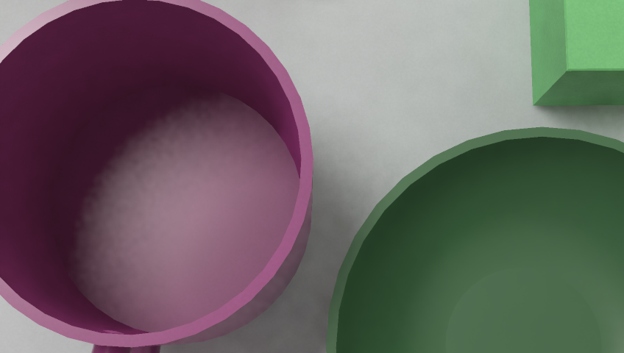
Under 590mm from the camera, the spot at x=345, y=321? yes
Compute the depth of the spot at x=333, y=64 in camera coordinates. Close to 375mm.
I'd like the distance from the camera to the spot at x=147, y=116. It's about 368mm away.
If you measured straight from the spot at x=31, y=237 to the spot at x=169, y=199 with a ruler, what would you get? 52mm or so.
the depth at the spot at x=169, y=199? The depth is 363mm.
